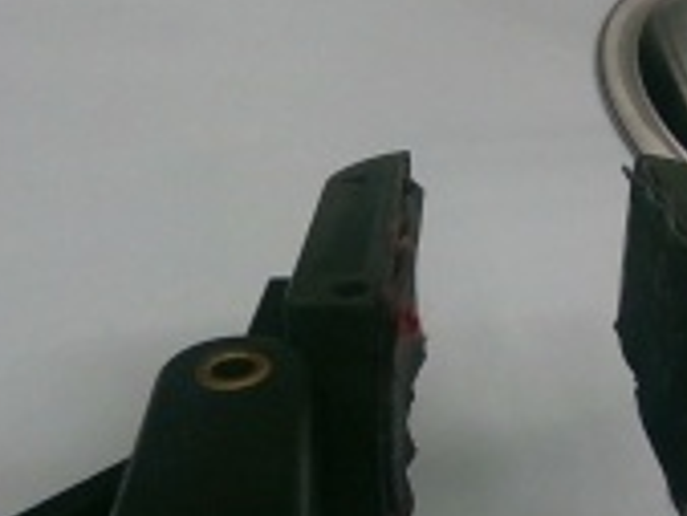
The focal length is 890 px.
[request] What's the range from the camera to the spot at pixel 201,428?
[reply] Estimated at 6.3 cm.
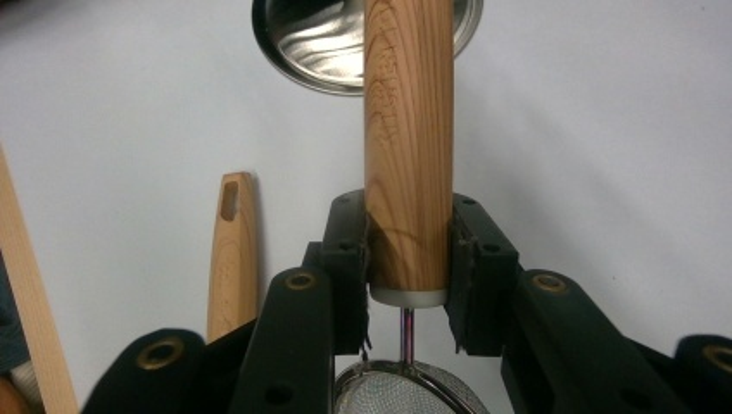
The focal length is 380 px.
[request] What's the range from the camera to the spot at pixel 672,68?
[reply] Estimated at 20.5 cm.
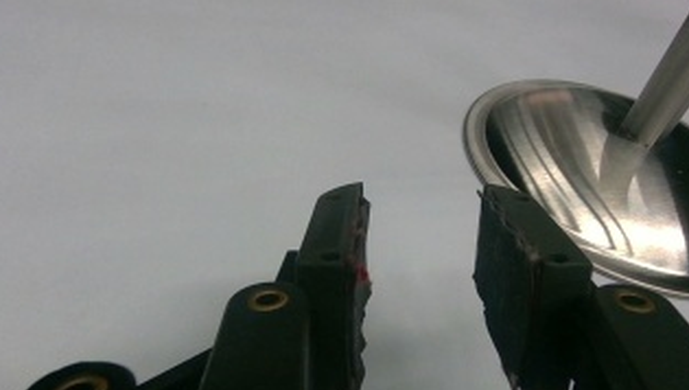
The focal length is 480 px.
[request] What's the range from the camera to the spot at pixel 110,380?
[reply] Estimated at 5.6 cm.
